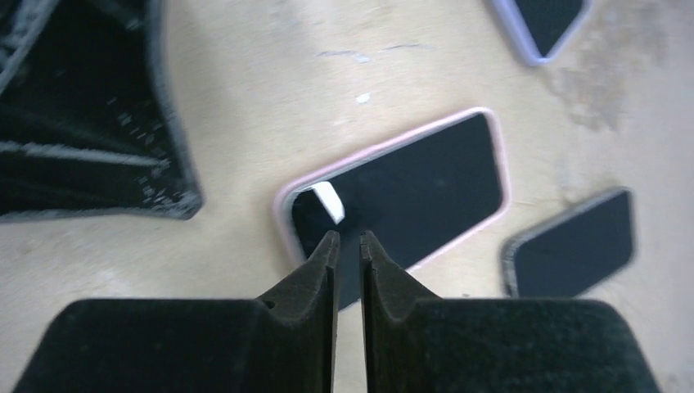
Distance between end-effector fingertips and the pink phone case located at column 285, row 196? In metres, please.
Looks like 0.049 m.
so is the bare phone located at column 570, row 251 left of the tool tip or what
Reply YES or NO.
NO.
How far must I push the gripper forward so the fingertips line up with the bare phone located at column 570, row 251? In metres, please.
Around 0.061 m to go.
